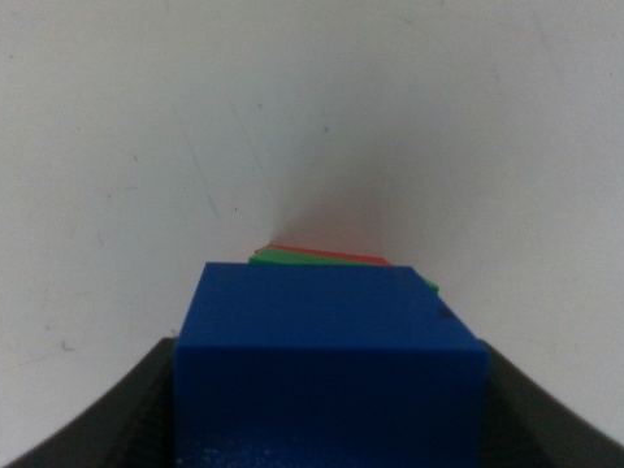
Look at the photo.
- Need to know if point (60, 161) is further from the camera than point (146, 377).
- yes
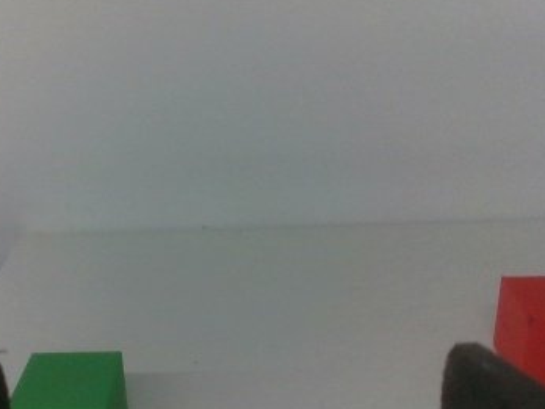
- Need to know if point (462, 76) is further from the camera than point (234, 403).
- yes
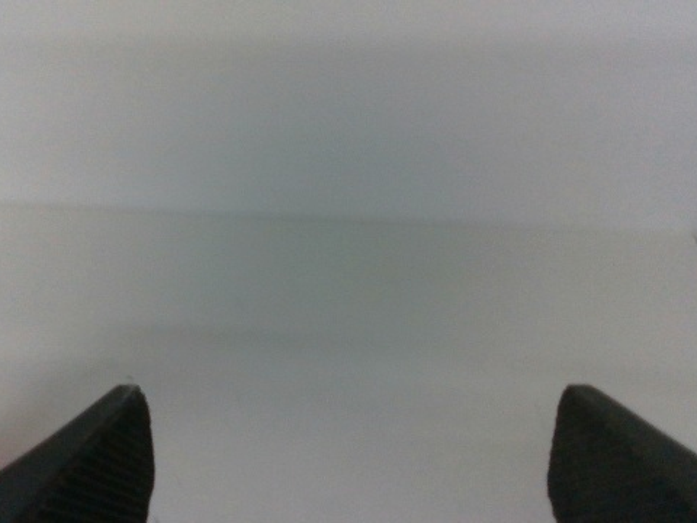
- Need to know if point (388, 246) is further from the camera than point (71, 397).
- yes
